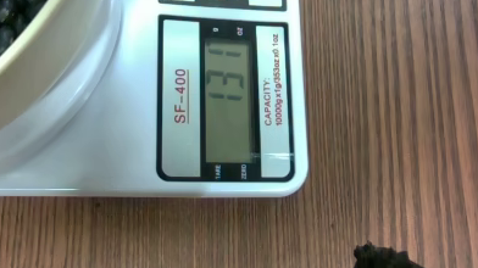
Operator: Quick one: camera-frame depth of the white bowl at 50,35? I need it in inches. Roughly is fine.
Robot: 3 in
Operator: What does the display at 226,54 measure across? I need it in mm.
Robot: 19 mm
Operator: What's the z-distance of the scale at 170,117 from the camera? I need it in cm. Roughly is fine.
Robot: 16 cm
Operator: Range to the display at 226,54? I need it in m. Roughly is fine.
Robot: 0.16 m
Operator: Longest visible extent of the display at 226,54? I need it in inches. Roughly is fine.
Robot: 2 in
